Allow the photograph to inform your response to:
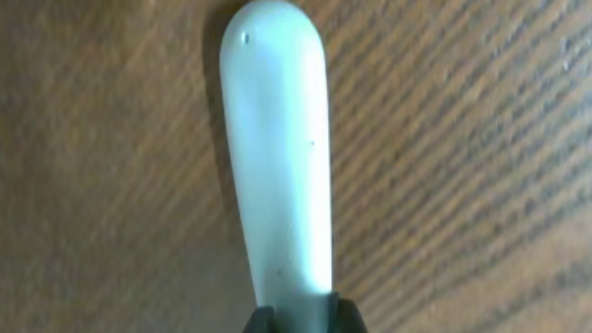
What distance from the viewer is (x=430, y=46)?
8.9 cm

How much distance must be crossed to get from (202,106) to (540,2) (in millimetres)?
62

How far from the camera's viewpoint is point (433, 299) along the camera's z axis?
0.330 feet

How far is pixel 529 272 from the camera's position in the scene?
0.097 metres

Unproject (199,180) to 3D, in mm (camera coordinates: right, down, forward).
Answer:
(-19, 3, 101)

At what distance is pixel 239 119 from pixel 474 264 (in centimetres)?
5.2

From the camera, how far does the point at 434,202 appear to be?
0.096 m

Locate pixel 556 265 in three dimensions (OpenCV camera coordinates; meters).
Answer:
(0.048, 0.018, 0.096)

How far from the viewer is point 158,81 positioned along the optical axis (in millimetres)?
97

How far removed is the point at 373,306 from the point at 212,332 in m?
0.034

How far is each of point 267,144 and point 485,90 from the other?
40mm

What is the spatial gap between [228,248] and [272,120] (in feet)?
0.095

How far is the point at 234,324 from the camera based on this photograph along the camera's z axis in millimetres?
108

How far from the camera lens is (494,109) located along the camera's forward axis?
0.296 feet

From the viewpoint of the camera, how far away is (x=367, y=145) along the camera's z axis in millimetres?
95

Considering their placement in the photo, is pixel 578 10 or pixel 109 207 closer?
pixel 578 10

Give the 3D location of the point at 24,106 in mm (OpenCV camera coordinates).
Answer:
(-55, -12, 102)

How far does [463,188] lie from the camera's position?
0.094 meters

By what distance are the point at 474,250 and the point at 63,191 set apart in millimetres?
83
